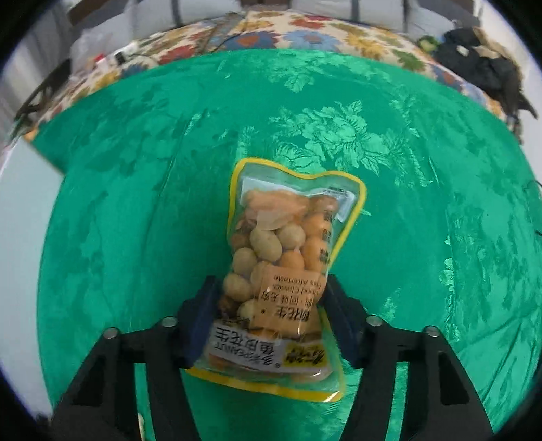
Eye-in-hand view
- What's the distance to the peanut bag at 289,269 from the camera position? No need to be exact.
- 10 centimetres
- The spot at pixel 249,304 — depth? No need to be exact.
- 10 centimetres
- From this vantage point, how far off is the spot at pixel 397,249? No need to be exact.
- 13 centimetres
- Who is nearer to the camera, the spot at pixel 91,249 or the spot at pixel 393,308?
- the spot at pixel 393,308
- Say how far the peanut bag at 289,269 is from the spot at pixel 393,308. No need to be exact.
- 8 centimetres
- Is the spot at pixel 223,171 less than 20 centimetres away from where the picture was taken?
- yes
